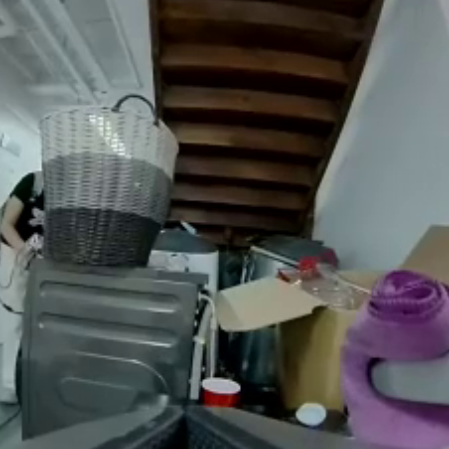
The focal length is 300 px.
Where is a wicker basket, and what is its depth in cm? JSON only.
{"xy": [108, 159], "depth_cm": 72.7}
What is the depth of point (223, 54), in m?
1.594
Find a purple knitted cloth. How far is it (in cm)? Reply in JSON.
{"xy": [412, 318], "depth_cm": 13.9}
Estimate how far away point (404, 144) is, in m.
1.309
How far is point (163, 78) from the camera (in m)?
1.774
